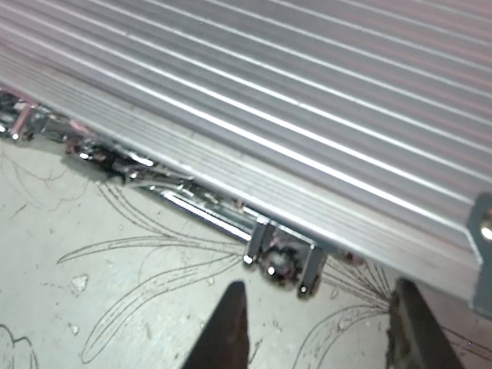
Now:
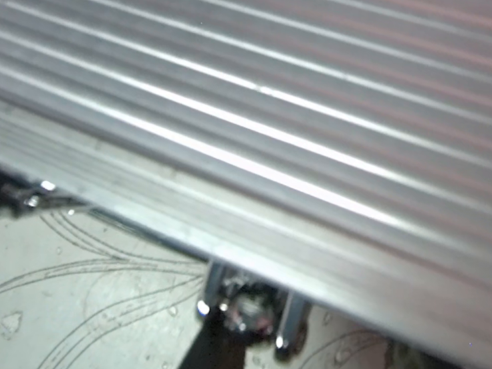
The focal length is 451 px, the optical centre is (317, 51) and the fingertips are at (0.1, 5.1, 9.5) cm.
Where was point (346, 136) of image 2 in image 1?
[355, 139]
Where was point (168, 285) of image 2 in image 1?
[208, 260]
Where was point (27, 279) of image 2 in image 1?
[94, 248]
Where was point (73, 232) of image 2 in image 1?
[133, 213]
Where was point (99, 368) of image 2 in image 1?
[148, 323]
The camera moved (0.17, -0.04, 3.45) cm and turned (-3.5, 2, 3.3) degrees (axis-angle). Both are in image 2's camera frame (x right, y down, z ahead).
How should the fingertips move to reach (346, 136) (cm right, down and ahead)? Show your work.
Same point in image 1: (355, 139)
Lens distortion: small, but non-square pixels can throw off triangulation
Depth ≈ 6.1 cm
Right of the camera = (x - centre x) × depth / focal length = (346 - 317) × 6.1 / 451 = 0.4 cm
Down from the camera = (y - centre y) × depth / focal length = (136 - 51) × 6.1 / 451 = 1.1 cm
From the fingertips = (right, down, depth) - fingertips = (0.4, 1.1, 6.1) - (0.1, 5.1, 9.5) = (0.3, -4.0, -3.4) cm
Between the fingers? no
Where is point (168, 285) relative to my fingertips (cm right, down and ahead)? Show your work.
Same point in image 1: (208, 260)
Lens distortion: small
With the camera's turn undone = (208, 260) rotated by (3.5, -2, -3.3) degrees = (206, 235)
Parallax in y = 235 - 285 = -50 px
Pixels from centre = 235 - 51 = 184 px
Depth = (focal length × move down - pixels from centre × move ahead) / parallax = (451 × (-0.04) - 184 × 3.45) / (-50) = (-18.04 - 634.8) / (-50) = -652.84 / (-50) = 13.1 cm
Right of the camera ≈ -4.3 cm
Down from the camera ≈ 6.3 cm
From the fingertips = (right, down, depth) - fingertips = (-4.3, 6.3, 13.1) - (0.1, 5.1, 9.5) = (-4.4, 1.2, 3.6) cm
Between the fingers? no
